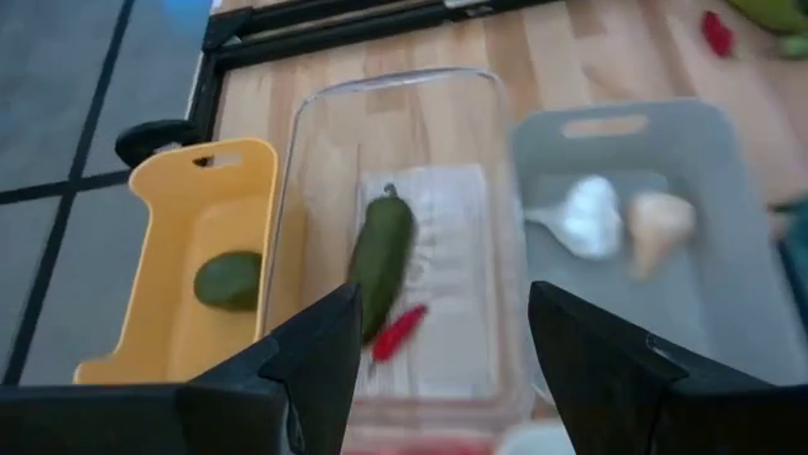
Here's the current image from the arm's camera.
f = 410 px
Operator: Would rotating the camera to the left push the orange basket at column 190, row 253 further from the centre of view?
[A] no [B] yes
Robot: A
Operator: Is less or more of the grey-blue basket at column 630, row 240 found on the photo's right half than on its left half?
[A] less [B] more
Robot: B
